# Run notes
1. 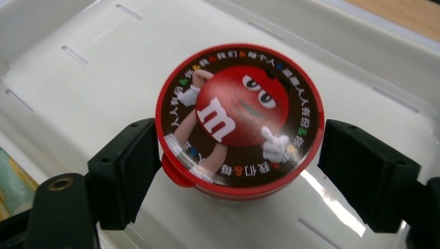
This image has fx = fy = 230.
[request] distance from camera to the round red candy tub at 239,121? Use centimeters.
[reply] approximately 8.2 cm
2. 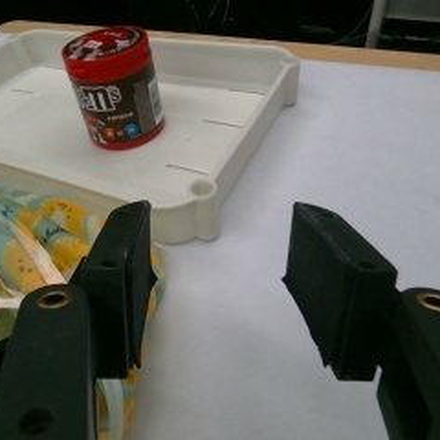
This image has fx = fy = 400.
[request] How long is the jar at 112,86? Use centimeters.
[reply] approximately 9.0 cm
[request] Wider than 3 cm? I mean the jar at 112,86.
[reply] yes
